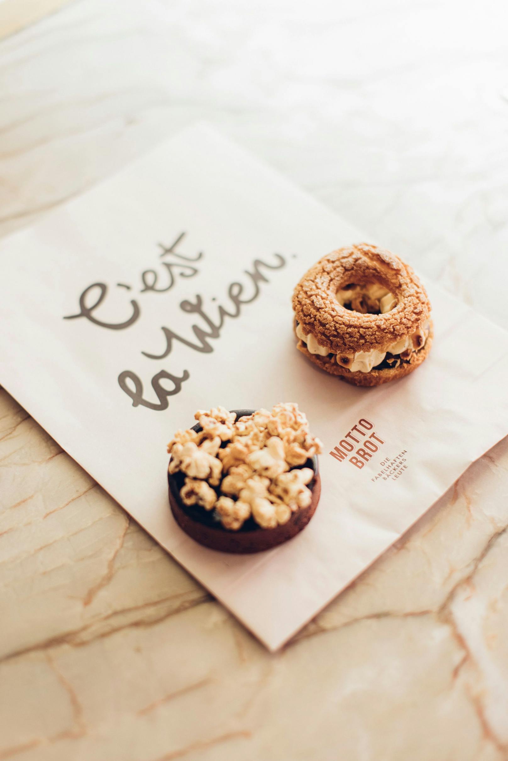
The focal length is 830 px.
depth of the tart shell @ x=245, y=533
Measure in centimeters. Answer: Depth: 43.1 centimeters.
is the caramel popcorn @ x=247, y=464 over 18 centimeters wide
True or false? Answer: False
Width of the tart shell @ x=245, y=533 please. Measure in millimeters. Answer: I'd say 76 millimeters.
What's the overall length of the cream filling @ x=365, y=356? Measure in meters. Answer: 0.068 meters or so.
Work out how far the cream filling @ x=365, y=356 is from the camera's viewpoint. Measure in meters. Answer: I'd say 0.493 meters.
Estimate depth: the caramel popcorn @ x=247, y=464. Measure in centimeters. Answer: 43.4 centimeters, roughly.
